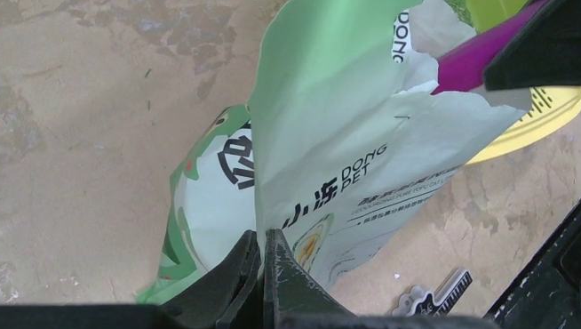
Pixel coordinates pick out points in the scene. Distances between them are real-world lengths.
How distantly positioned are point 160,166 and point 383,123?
25.4 centimetres

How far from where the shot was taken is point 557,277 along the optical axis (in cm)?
43.6

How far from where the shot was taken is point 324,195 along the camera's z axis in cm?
16.8

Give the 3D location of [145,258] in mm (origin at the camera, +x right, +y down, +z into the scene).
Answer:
(-130, 84, 337)

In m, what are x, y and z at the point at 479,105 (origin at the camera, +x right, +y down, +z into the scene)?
(0.089, -0.028, 0.181)

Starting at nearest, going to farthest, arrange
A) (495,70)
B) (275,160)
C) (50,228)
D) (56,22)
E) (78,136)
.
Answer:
(275,160) < (495,70) < (50,228) < (78,136) < (56,22)

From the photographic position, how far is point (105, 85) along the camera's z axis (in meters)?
0.37

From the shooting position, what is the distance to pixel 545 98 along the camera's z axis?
0.38m

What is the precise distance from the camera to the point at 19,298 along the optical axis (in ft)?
1.00

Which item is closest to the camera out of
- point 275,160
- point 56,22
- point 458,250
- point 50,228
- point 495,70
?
point 275,160

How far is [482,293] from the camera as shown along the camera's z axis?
0.41m

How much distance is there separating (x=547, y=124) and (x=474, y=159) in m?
0.10

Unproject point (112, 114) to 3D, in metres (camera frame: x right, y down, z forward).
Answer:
(-0.171, -0.048, 0.363)

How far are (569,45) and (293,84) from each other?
0.412 feet

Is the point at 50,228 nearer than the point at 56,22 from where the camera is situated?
Yes

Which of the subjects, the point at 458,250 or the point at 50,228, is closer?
the point at 50,228

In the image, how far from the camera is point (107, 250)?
33.1 cm

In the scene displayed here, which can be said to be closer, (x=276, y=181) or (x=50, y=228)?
(x=276, y=181)

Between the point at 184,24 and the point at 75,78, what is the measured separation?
0.403ft

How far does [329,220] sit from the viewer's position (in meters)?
0.19

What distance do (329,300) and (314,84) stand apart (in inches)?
3.23

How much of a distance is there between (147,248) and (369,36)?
28.1 cm

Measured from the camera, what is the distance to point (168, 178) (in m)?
0.36
